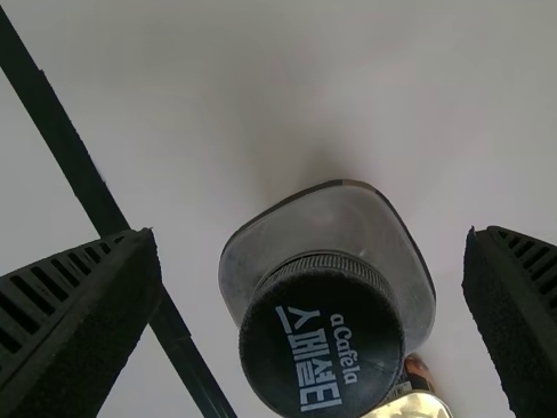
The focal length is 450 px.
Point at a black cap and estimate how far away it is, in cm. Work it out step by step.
Pixel: (322, 337)
Edges: (241, 359), (399, 320)
Span in pixels = √((399 − 241)² + (359 − 320)²) = 163 px
Physical span ≈ 3.8 cm
Depth = focal length × physical span / span in pixels = 450 × 3.8 / 163 = 10.5 cm
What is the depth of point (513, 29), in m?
0.255
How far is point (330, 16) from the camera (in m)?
0.253
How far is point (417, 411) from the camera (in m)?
0.232
